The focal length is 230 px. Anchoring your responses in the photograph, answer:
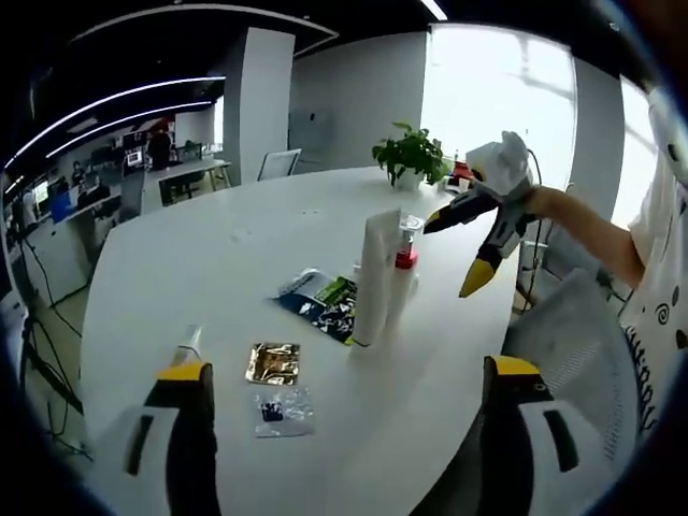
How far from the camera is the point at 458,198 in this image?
316 millimetres

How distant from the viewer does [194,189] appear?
9.090 feet

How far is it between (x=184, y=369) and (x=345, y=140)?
10.616 feet

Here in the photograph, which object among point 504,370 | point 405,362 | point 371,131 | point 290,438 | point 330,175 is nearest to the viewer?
point 504,370

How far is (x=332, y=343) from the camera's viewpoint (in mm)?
288

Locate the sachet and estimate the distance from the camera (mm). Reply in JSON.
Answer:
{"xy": [320, 302], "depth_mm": 350}

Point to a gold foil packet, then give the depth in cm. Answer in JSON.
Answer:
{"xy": [273, 363], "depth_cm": 24.9}

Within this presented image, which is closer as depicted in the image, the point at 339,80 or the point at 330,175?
the point at 330,175

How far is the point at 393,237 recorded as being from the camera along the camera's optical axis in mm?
203

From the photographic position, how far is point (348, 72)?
235.9 cm

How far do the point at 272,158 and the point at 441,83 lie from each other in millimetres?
2132

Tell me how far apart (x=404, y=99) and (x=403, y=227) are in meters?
2.730

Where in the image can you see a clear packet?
(280,411)

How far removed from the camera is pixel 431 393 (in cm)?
22.3

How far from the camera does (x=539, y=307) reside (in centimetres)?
26.3

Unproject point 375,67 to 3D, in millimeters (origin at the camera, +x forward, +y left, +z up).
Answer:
(2131, -349, 2436)

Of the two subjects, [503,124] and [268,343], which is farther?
[503,124]

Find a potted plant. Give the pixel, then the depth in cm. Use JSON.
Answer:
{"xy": [409, 159], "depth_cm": 96.5}

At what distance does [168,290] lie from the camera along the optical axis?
1.090ft

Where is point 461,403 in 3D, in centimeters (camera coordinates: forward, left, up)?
(20.6, -13.6, -17.5)

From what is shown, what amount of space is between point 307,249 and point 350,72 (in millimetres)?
3118
